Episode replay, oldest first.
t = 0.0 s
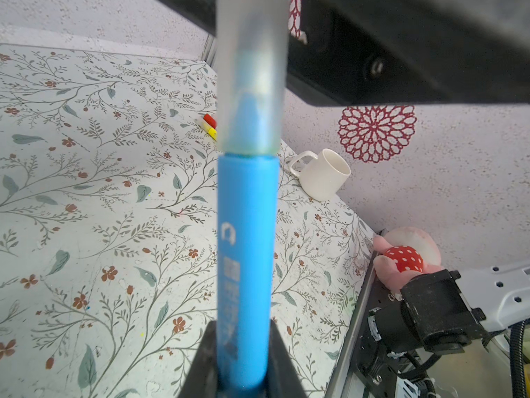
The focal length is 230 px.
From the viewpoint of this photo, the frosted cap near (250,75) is 4.7 cm away.
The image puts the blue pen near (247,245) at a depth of 5.6 cm.
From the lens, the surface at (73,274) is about 23.2 cm away.
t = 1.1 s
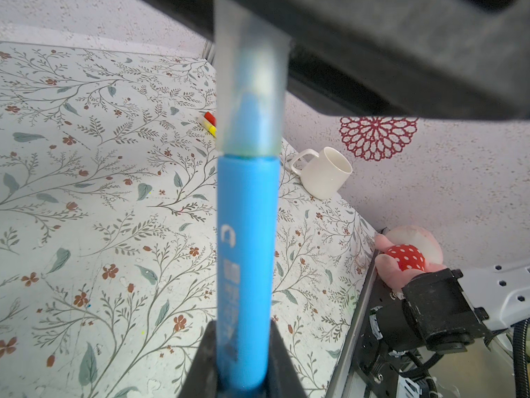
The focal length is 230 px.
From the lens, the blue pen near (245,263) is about 5.7 cm away.
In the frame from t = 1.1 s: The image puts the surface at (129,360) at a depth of 21.8 cm.
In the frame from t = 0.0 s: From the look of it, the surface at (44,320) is 20.0 cm from the camera.
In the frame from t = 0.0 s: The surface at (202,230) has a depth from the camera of 35.2 cm.
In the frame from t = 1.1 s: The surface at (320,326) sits 36.5 cm from the camera.
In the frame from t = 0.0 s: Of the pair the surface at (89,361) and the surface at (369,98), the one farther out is the surface at (89,361).
